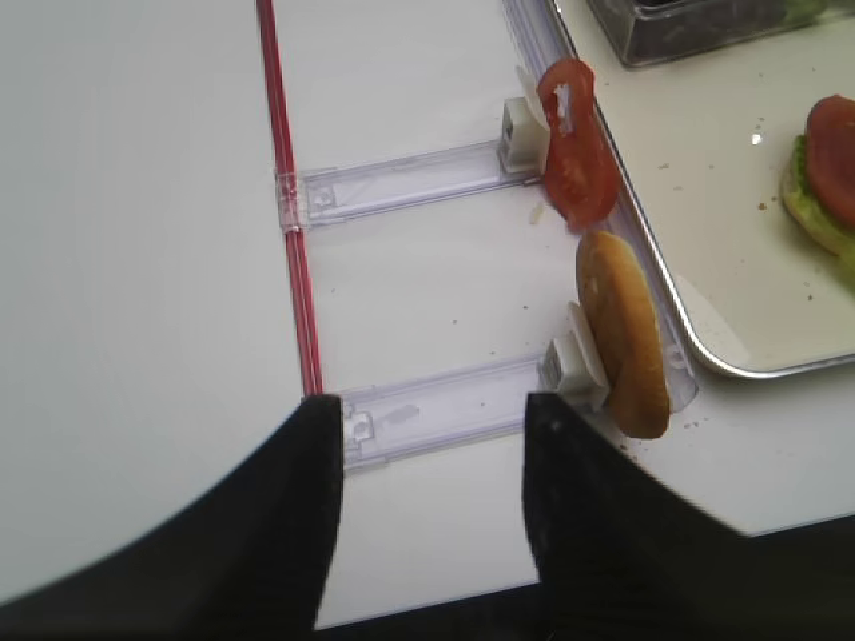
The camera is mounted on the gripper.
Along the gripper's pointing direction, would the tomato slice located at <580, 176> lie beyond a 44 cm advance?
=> no
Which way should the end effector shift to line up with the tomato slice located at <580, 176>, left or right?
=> right
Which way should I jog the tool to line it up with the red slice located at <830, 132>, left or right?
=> right
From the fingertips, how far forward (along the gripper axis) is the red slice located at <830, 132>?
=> 24.0 cm
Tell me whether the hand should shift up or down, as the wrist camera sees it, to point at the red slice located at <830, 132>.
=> up
